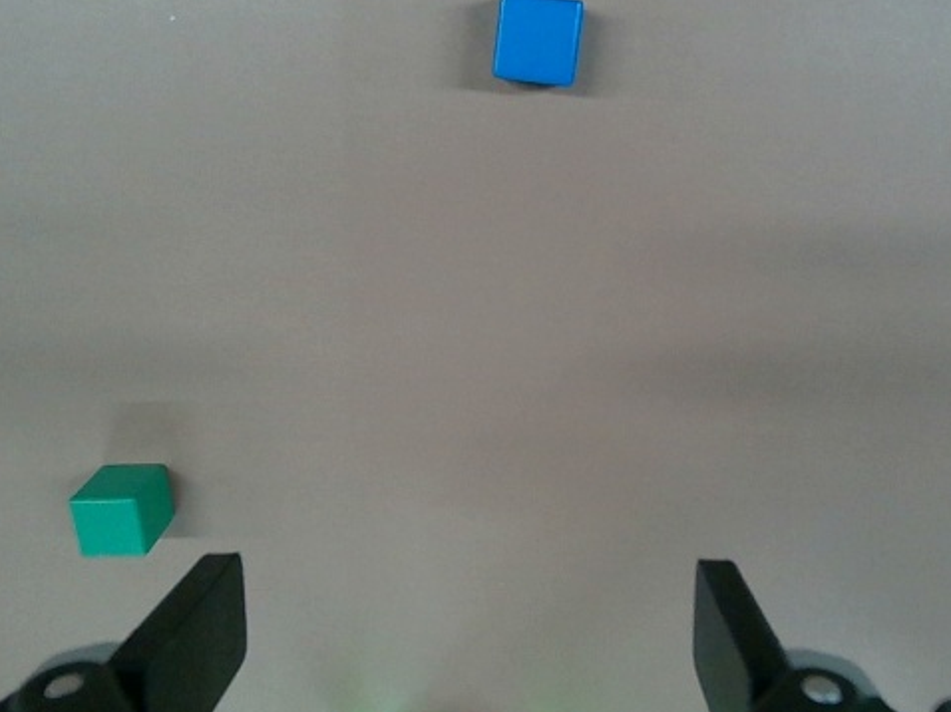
Is the blue block at (538, 26) left or right of the gripper, and by how much? A rough figure will do.
Right by 0.02 metres.

End effector frame, image vertical: up or down toward the blue block at (538, 26)?
Up.

What's the distance from my viewpoint to the blue block at (538, 26)? A rough figure will do.
0.46 metres.

